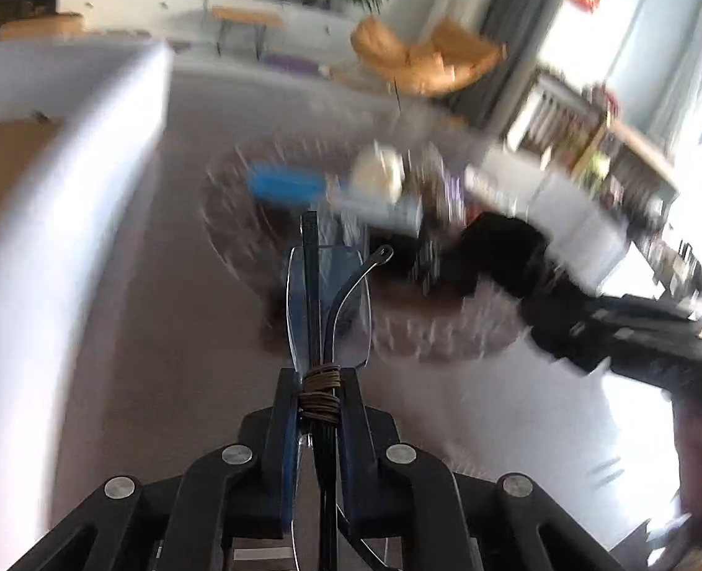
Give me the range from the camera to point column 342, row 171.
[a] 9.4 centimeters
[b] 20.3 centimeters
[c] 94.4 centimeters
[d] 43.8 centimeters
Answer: d
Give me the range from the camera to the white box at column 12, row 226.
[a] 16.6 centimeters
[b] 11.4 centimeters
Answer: b
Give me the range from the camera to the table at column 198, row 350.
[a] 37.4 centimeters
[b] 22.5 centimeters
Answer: b
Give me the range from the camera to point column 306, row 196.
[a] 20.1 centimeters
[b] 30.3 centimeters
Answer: b
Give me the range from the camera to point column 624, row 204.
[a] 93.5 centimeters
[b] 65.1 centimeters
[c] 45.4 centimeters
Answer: a
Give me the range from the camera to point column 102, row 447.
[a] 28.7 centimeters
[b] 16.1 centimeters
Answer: b
